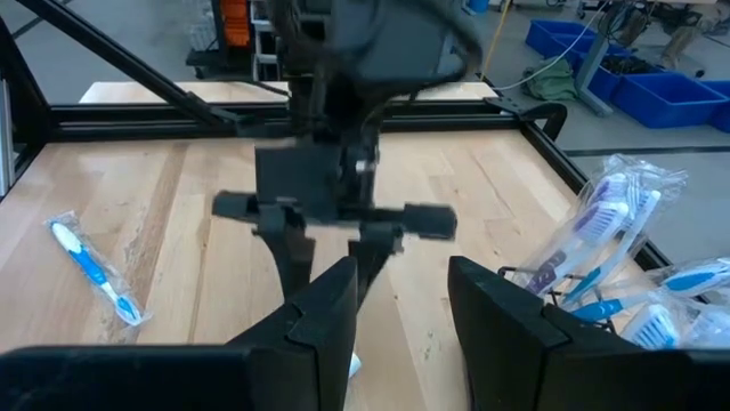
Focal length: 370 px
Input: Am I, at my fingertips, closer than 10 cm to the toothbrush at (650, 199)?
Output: No.
